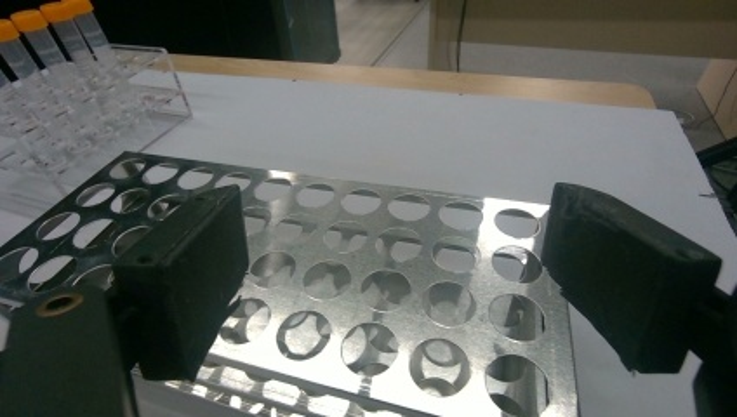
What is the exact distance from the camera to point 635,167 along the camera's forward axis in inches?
11.69

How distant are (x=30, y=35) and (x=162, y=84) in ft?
0.595

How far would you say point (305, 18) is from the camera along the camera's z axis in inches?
66.94

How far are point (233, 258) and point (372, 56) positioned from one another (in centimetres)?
241.9

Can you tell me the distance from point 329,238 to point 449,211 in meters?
0.057

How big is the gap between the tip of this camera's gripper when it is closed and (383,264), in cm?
4.1

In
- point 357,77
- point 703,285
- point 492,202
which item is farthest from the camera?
point 357,77

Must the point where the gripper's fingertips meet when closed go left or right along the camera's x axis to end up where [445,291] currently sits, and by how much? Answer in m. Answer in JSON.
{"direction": "right", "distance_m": 0.021}

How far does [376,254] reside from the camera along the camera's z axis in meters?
0.154

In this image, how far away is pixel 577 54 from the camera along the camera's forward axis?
211.6 cm

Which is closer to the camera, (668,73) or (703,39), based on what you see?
(703,39)

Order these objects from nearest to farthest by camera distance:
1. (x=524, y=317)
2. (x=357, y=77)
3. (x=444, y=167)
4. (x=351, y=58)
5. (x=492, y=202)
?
(x=524, y=317) → (x=492, y=202) → (x=444, y=167) → (x=357, y=77) → (x=351, y=58)

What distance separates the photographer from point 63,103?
29.8 cm

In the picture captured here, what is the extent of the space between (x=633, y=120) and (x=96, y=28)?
50.7 centimetres

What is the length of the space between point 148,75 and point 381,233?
1.665ft

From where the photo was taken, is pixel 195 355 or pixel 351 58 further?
pixel 351 58

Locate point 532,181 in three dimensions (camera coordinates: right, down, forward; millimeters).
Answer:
(128, -21, 294)

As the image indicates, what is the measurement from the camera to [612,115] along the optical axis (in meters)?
0.355

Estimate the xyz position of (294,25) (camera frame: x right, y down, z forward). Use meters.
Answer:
(-0.317, -0.789, 1.621)

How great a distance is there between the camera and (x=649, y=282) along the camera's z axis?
70mm

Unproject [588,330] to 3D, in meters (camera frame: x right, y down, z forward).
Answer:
(0.117, 0.065, 0.199)

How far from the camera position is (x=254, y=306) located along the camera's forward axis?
144 millimetres

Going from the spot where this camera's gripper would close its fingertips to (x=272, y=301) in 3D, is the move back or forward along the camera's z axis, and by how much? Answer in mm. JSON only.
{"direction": "forward", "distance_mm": 28}

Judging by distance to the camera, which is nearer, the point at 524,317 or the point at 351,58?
the point at 524,317

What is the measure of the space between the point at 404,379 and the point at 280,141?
0.289 metres

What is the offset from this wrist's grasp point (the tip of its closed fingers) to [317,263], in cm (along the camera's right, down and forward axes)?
(-2.9, 1.6, 4.0)

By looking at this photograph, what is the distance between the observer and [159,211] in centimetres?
18.9
